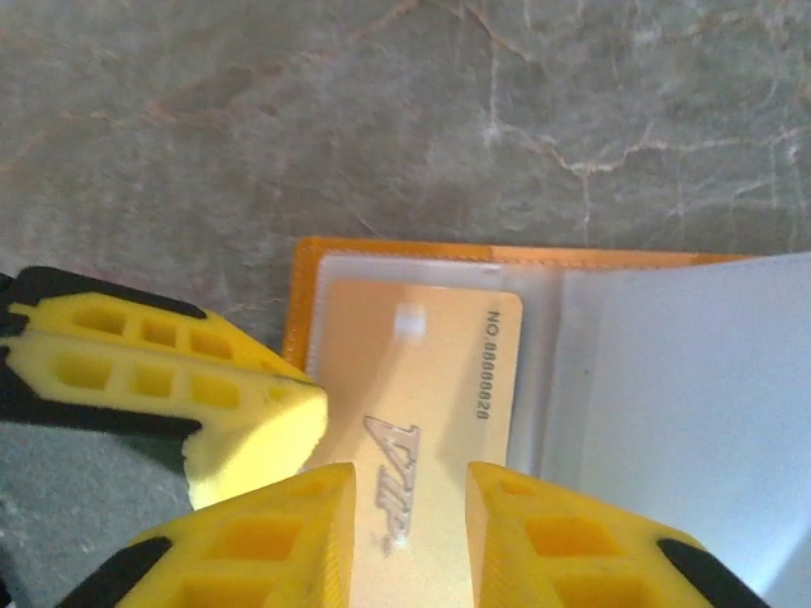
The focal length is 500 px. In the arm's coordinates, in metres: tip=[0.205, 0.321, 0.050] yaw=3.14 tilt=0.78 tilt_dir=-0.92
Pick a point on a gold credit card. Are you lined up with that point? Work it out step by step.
Gold credit card: at (425, 367)
Spot straight below the gripper: (464, 465)
Error right in the image ≈ -0.010 m
Error up in the image ≈ 0.022 m
Image right, in the arm's axes = (cos(yaw), sin(yaw)) = (cos(3.14), sin(3.14)) = (-1.000, 0.002)
Image up, in the arm's axes = (-sin(yaw), cos(yaw)) = (-0.002, -1.000)
Move = error right × image right + error up × image up = -0.010 × (-1.000, 0.002) + 0.022 × (-0.002, -1.000) = (0.010, -0.022) m
Goal = tip + move = (0.205, 0.321) + (0.010, -0.022) = (0.215, 0.299) m
Distance to move = √(0.010² + (-0.022)²) = 0.024 m
Lined up (within 0.02 m)? 0.024 ≥ 0.02, so no
